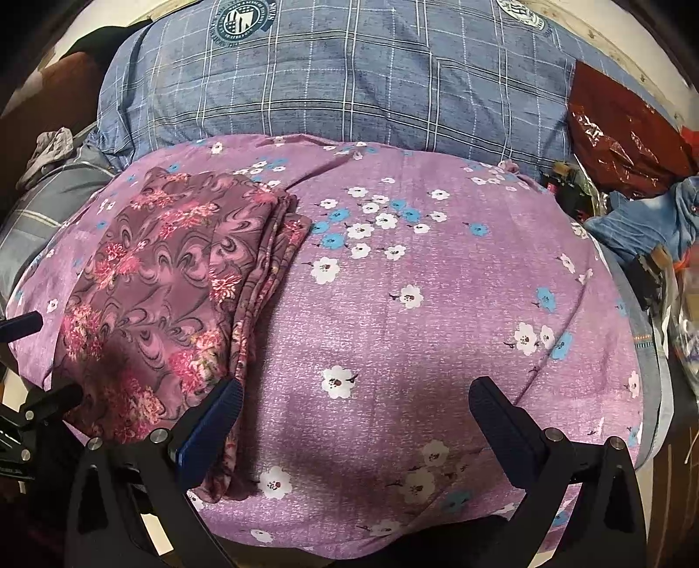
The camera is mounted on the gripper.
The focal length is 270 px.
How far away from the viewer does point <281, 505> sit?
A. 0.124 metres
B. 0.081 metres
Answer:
A
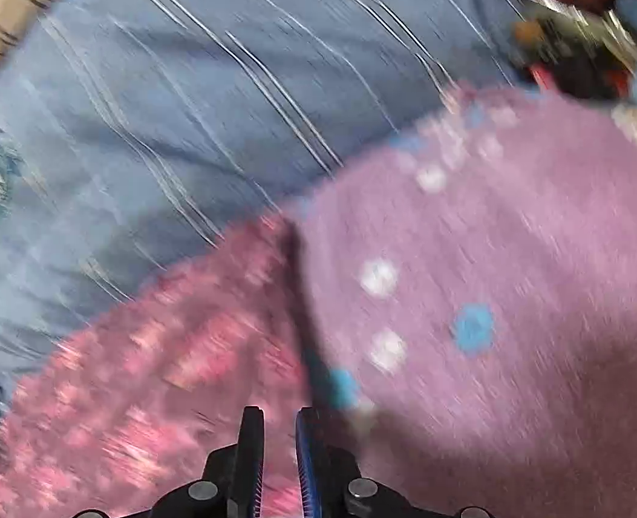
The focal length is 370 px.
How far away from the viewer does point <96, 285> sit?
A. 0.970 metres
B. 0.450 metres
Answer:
B
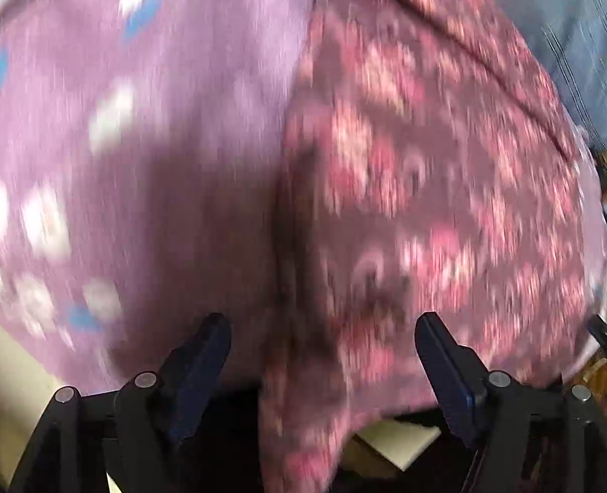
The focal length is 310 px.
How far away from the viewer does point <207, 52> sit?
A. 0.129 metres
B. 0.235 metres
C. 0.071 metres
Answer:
A
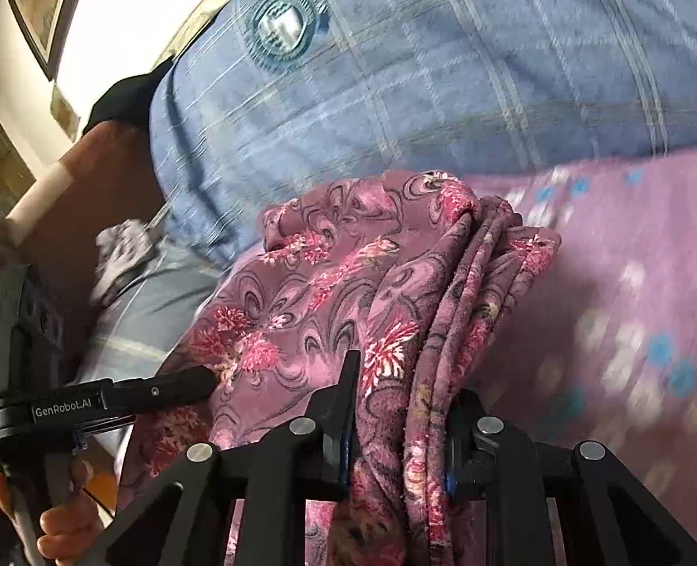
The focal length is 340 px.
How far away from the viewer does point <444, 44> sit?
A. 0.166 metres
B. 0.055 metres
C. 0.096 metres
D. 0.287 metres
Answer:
D
